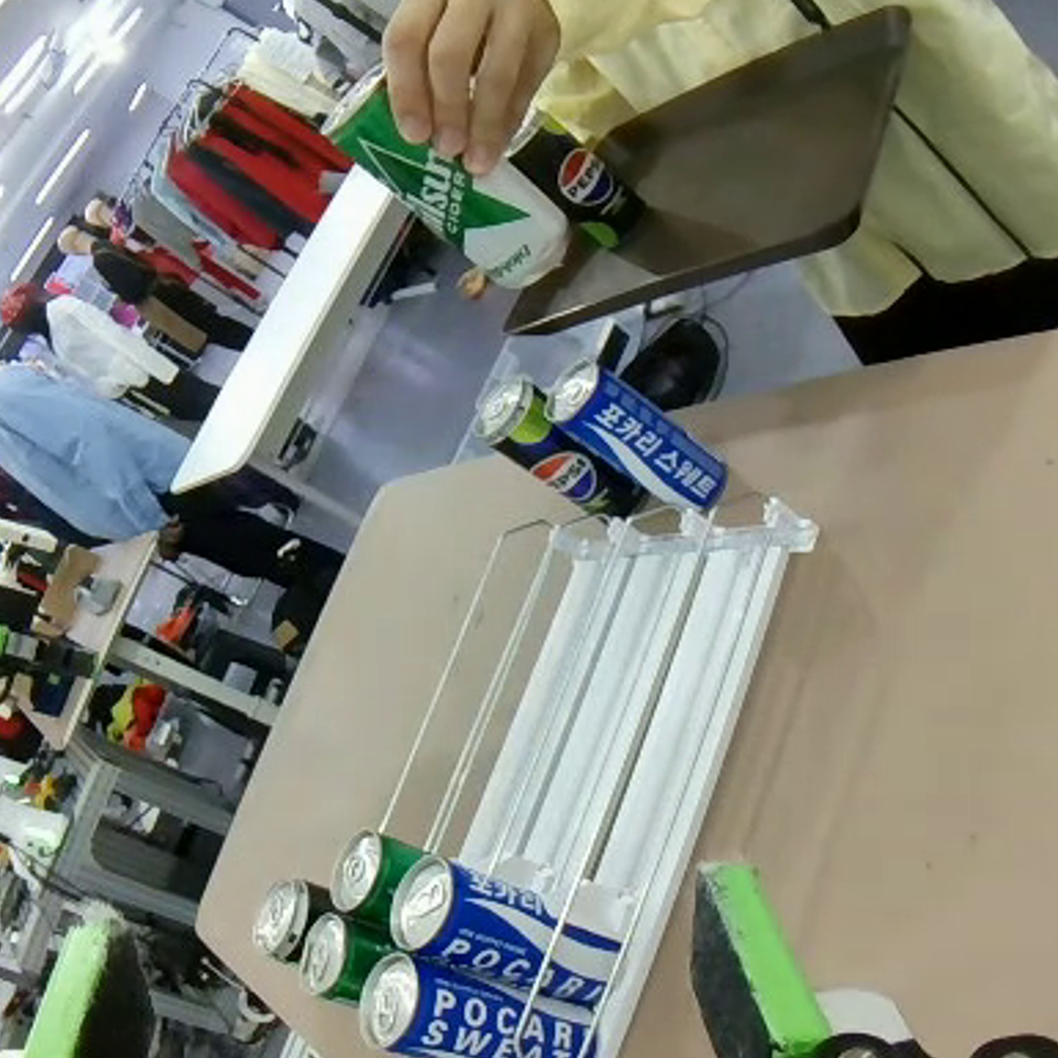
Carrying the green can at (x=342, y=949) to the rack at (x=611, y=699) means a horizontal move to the right in the frame.
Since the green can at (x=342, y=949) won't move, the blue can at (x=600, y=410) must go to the left in the image to meet it.
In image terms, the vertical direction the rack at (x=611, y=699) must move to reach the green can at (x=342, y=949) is down.
